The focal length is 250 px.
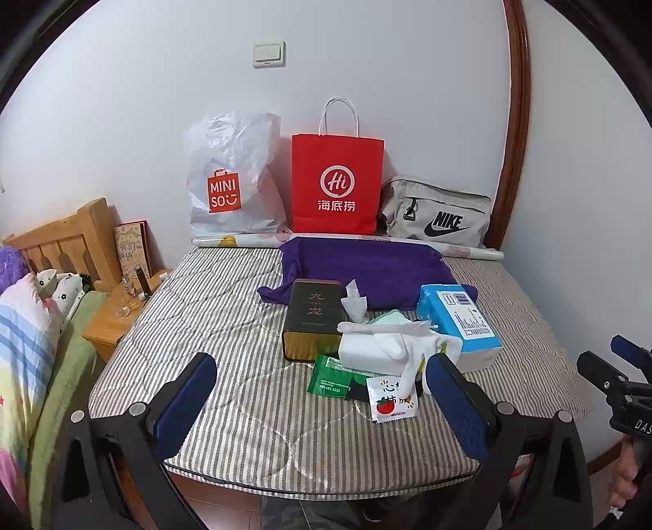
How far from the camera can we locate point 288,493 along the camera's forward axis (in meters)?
0.20

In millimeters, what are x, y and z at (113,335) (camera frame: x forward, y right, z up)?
(537, -616, -157)

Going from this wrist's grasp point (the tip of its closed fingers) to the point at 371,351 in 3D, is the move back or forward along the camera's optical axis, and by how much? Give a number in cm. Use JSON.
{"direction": "forward", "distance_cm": 14.2}

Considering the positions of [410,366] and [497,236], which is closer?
[410,366]

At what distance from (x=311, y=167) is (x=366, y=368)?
19.00 inches

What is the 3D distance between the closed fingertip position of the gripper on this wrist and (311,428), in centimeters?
18.9

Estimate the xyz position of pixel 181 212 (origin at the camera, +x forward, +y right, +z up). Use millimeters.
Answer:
(721, -469, 234)

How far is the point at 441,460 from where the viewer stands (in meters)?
0.22

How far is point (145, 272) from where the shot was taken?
761mm

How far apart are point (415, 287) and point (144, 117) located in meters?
0.93

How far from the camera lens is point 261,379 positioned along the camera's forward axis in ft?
1.02

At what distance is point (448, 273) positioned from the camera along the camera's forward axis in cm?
49.4

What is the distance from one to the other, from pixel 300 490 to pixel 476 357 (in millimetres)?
286

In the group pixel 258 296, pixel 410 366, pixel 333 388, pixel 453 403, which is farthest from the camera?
pixel 258 296

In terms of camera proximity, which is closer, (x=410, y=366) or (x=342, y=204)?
(x=410, y=366)

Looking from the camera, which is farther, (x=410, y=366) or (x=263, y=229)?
(x=263, y=229)

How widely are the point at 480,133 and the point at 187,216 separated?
1012mm

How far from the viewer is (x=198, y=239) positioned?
58.9cm

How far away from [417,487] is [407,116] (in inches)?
32.19

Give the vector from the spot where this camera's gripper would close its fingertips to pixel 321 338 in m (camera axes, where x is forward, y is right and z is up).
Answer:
(0.180, -0.001, -0.036)

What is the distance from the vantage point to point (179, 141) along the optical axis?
23.02 inches

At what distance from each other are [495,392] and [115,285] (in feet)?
3.77

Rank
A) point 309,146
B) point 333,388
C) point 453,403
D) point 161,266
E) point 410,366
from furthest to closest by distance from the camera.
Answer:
1. point 161,266
2. point 309,146
3. point 333,388
4. point 410,366
5. point 453,403

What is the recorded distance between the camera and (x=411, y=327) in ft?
0.94

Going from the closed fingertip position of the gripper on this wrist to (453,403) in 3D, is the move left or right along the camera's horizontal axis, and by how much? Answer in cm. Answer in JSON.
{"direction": "right", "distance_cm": 5.1}

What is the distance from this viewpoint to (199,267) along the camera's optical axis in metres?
0.53

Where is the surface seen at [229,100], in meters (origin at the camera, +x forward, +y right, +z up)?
(0.533, -0.260, 0.513)
